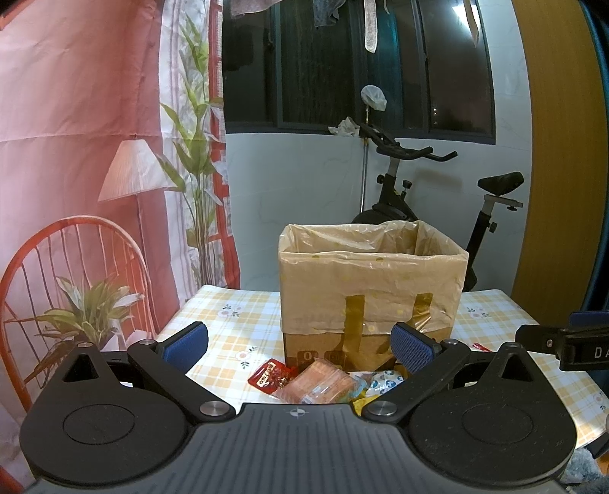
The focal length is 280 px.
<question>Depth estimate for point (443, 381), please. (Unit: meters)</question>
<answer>Roughly 0.070 m</answer>
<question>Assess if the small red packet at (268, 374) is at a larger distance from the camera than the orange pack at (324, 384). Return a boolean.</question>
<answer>True</answer>
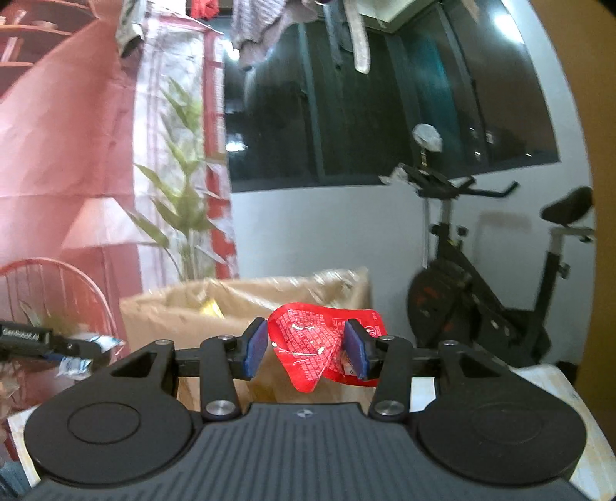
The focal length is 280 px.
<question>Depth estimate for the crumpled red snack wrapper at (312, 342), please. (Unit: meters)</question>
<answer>Roughly 0.135 m</answer>
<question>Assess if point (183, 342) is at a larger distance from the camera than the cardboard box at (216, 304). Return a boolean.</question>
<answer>False</answer>
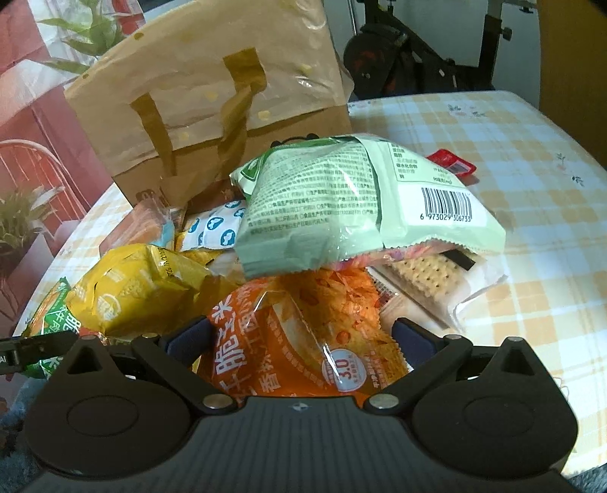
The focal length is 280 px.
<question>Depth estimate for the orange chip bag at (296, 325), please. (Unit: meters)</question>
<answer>Roughly 0.125 m</answer>
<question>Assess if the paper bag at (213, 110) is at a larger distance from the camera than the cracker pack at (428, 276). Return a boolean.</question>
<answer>True</answer>
